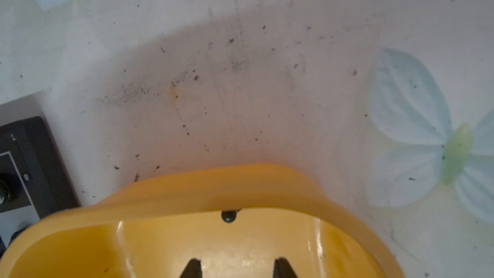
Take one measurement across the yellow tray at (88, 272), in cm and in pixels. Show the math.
Actual size ≈ 13.8 cm
Edges: (6, 250), (389, 250)
Apparent size = 389 - 6 = 383 px
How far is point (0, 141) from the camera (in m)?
0.140
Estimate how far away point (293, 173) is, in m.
0.137
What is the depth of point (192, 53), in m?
0.135
